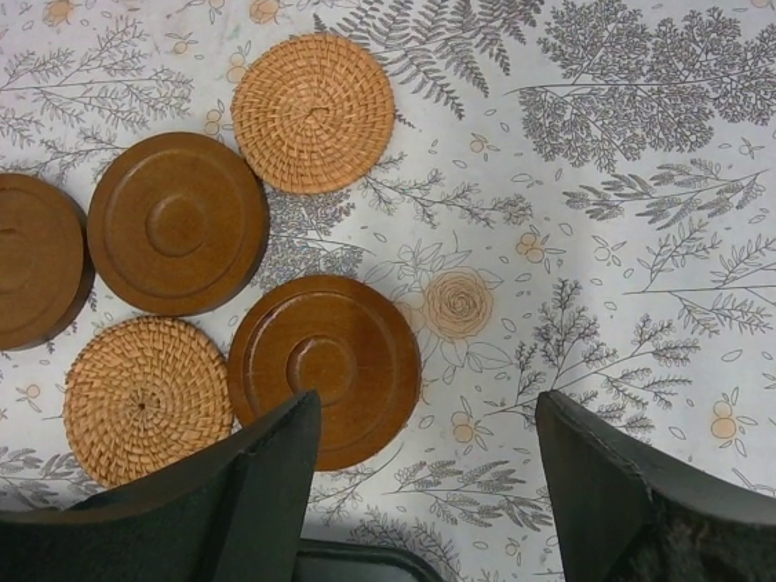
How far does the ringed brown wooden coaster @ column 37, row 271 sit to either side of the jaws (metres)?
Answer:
0.240 m to the left
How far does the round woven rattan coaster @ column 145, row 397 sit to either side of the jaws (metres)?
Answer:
0.168 m to the left
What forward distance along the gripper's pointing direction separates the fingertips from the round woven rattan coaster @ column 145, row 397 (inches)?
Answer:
~3.6 in
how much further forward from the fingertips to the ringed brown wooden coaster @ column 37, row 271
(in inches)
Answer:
~6.2 in
